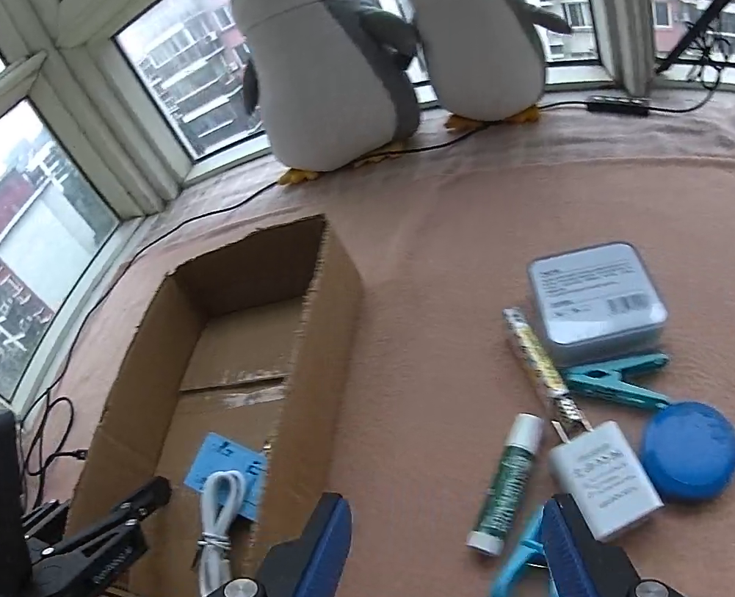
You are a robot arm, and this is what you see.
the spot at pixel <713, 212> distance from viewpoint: 26 cm
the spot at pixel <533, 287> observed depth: 24 cm
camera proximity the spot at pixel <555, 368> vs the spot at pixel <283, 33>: The spot at pixel <555, 368>
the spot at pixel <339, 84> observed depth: 43 cm
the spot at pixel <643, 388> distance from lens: 19 cm
